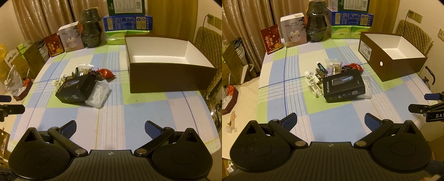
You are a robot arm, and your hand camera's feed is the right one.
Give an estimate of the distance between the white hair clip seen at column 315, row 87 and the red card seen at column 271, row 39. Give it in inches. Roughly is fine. About 15 in.
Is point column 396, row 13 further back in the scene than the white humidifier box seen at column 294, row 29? Yes.
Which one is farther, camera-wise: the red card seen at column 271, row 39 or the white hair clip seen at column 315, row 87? The red card.
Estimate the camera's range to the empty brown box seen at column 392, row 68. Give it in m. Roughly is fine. About 0.33 m.
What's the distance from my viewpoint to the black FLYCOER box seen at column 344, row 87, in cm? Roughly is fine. About 29 cm.
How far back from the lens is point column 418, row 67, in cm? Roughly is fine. About 39 cm.
